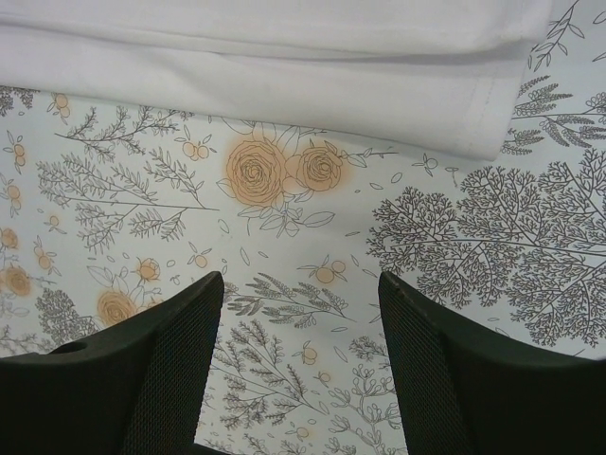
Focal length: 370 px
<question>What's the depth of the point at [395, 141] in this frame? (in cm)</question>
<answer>20.3 cm.</answer>
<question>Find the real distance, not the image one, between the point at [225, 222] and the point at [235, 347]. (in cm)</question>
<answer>9.5 cm.</answer>
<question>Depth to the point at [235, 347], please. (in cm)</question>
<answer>27.3 cm.</answer>
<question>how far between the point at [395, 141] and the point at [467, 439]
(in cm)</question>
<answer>16.1 cm.</answer>
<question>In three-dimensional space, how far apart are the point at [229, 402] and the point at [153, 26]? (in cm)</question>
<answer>26.7 cm.</answer>
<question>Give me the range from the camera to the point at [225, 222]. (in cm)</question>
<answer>24.7 cm.</answer>
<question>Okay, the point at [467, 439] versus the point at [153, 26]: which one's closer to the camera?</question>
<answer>The point at [467, 439].</answer>
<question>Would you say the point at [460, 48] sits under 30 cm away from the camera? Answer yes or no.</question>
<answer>Yes.</answer>
